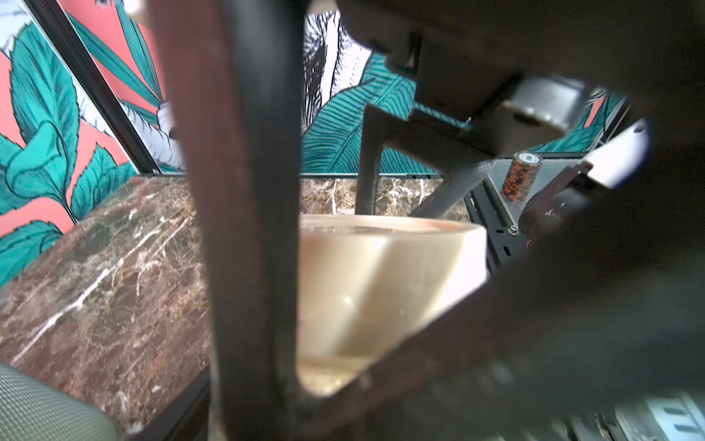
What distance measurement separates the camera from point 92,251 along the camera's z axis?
401mm

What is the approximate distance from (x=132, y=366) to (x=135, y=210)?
0.30 meters

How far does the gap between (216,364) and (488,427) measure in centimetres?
5.0

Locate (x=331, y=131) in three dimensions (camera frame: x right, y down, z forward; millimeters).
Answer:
(-32, -165, 527)

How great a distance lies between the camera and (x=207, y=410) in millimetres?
67

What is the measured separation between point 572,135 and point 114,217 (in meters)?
0.91

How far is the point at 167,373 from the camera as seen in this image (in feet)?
0.88

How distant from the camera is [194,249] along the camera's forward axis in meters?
0.39

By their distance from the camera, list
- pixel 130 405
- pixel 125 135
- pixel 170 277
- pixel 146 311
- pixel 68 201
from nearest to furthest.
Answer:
pixel 130 405
pixel 146 311
pixel 170 277
pixel 68 201
pixel 125 135

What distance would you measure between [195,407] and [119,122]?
0.72 meters

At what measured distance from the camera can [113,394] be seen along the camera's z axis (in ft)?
0.85

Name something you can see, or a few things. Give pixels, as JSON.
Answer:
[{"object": "squat jar", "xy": [381, 286]}]

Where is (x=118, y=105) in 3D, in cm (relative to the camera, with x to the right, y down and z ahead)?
(-50.1, -22.3, 54.2)

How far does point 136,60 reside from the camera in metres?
0.49

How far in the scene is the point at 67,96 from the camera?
1.539 feet

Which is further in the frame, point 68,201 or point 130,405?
point 68,201

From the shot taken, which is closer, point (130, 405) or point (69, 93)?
point (130, 405)

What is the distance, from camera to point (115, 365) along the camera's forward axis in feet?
0.91
